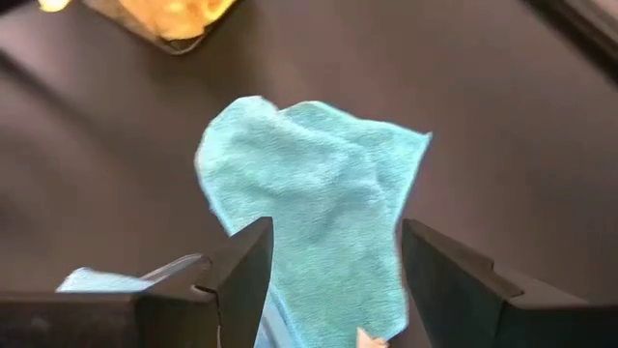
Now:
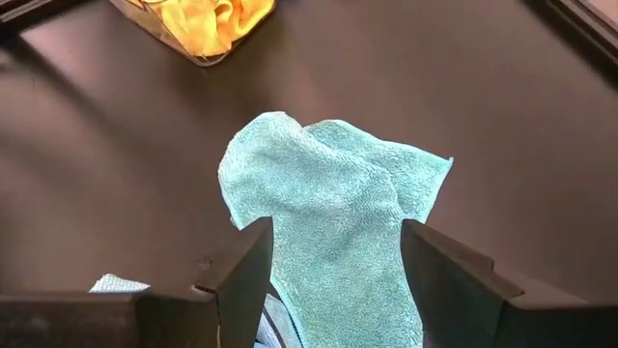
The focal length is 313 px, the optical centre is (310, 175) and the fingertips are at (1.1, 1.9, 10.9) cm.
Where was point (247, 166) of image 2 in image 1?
[225, 153]
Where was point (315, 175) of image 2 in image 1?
[293, 157]
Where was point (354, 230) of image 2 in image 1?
[335, 210]
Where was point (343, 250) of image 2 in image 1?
[325, 231]
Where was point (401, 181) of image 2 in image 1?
[379, 159]
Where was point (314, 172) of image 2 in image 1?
[292, 154]
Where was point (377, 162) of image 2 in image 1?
[354, 142]
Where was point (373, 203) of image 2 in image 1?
[351, 182]
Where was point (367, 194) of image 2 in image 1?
[346, 174]
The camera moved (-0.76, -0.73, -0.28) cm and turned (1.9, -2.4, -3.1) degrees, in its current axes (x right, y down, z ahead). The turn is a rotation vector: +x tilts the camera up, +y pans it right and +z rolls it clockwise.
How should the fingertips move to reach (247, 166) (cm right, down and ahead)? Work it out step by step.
Same point in image 1: (225, 153)
Lens distortion: small
Corrected for the turn = (225, 153) rotated by (-1.9, 2.4, 3.1) degrees = (240, 159)
Shift in x = 240 - 247 = -7 px, too small to triangulate
Depth ≈ 31.9 cm
Right of the camera = (x - centre x) × depth / focal length = (247 - 310) × 31.9 / 313 = -6.4 cm
Down from the camera = (y - centre y) × depth / focal length = (166 - 175) × 31.9 / 313 = -0.9 cm
From the fingertips = (right, down, depth) - fingertips = (-6.4, -0.9, 31.9) - (1.1, 1.9, 10.9) = (-7.5, -2.8, 21.0) cm
Between the fingers? no
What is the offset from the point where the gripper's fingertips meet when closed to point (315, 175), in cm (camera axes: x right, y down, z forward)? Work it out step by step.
Same point in image 1: (293, 157)
Lens distortion: small
Corrected for the turn = (293, 157) rotated by (-1.9, 2.4, 3.1) degrees = (307, 167)
Shift in x = 307 - 315 = -8 px, too small to triangulate
Depth ≈ 30.0 cm
Right of the camera = (x - centre x) × depth / focal length = (315 - 310) × 30.0 / 313 = 0.5 cm
Down from the camera = (y - centre y) × depth / focal length = (175 - 175) × 30.0 / 313 = 0.0 cm
From the fingertips = (right, down, depth) - fingertips = (0.5, 0.0, 30.0) - (1.1, 1.9, 10.9) = (-0.6, -1.9, 19.1) cm
Between the fingers? no
